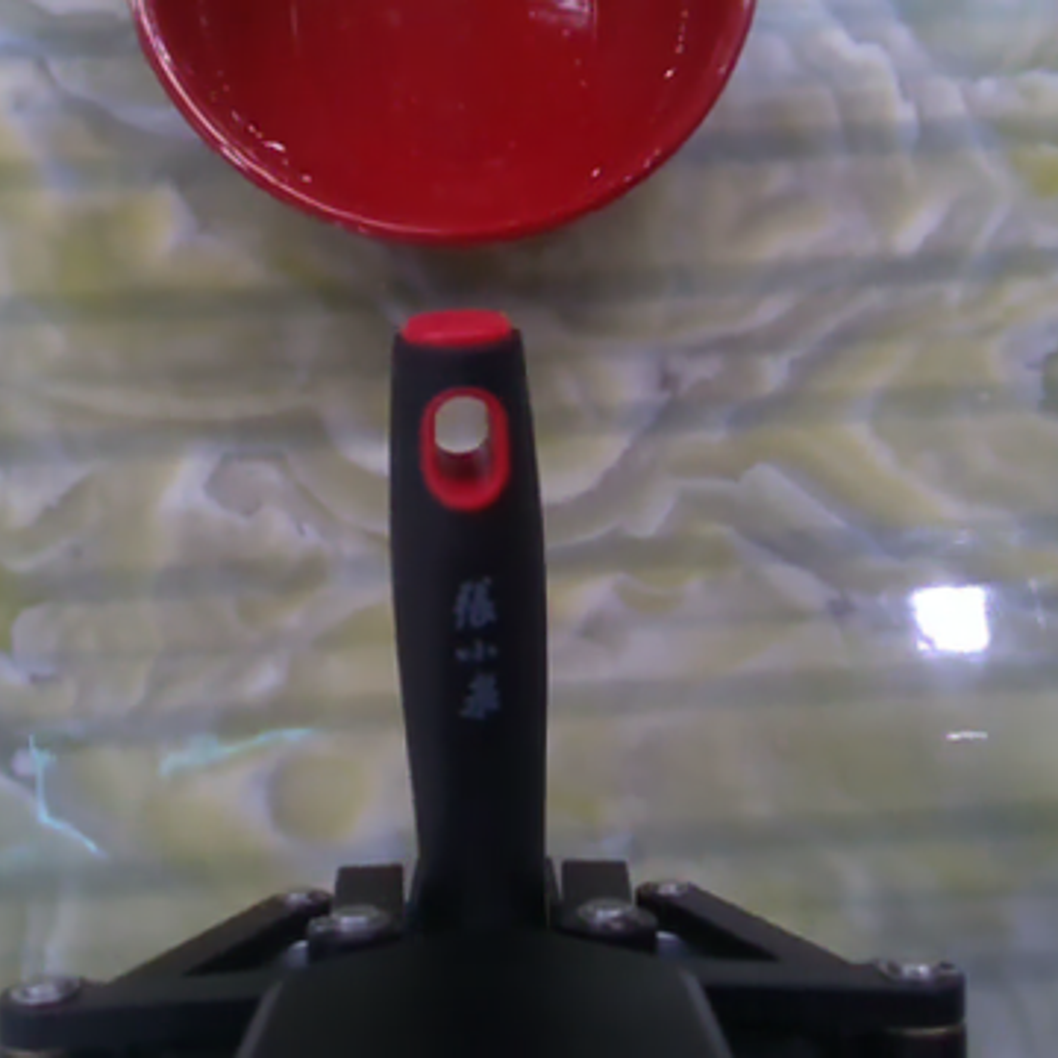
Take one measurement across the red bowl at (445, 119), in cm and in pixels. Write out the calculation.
Real span ~ 12.7 cm
Opposite edges: (192, 121), (700, 121)
Span in the image = 700 - 192 = 508 px
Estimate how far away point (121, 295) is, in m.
0.380
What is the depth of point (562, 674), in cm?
37.3
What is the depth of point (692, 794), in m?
0.371
